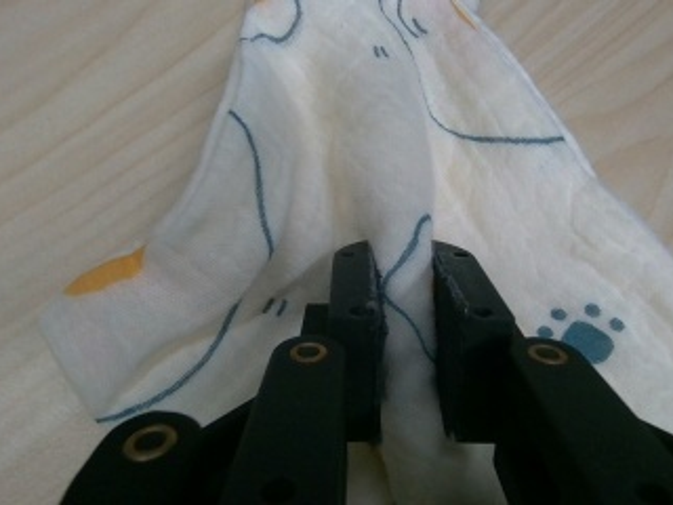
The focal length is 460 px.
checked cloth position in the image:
not in view
